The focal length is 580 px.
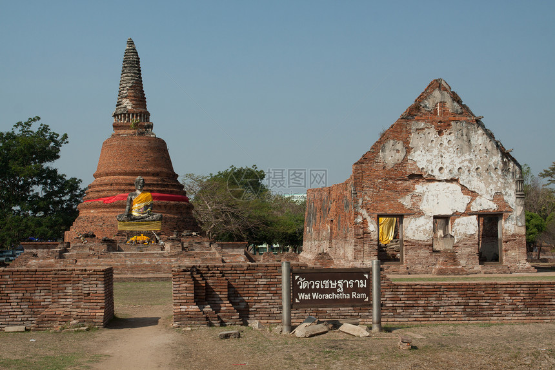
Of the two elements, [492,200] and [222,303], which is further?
[492,200]

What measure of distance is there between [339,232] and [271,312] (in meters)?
12.5

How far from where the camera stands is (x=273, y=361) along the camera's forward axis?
7.12 metres

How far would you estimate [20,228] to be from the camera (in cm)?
3291

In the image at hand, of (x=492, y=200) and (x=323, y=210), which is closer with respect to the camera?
(x=492, y=200)

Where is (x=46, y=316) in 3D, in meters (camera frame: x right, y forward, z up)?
(-3.56, 8.98, -2.02)

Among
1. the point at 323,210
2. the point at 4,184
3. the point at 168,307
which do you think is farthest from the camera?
the point at 4,184

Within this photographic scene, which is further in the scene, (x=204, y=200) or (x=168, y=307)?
(x=204, y=200)

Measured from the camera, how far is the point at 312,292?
862cm

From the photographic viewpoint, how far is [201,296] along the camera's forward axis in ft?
29.8

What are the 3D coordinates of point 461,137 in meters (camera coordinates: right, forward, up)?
(6.40, 20.20, 1.66)

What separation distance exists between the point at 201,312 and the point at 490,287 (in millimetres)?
4728

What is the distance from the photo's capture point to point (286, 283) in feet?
28.2

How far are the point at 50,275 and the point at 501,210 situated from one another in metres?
15.6

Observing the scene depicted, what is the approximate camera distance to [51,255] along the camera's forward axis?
1894 cm

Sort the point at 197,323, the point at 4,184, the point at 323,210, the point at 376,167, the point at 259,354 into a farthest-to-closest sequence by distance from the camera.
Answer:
the point at 4,184 → the point at 323,210 → the point at 376,167 → the point at 197,323 → the point at 259,354

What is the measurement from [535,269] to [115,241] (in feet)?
49.2

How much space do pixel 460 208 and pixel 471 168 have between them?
4.81ft

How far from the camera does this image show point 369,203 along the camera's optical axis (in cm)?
1962

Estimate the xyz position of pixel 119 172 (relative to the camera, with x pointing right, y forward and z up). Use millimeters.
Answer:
(-7263, 26766, 594)

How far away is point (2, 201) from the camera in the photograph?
34.8 m

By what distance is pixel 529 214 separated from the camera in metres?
32.4

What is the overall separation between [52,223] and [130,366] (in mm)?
29488
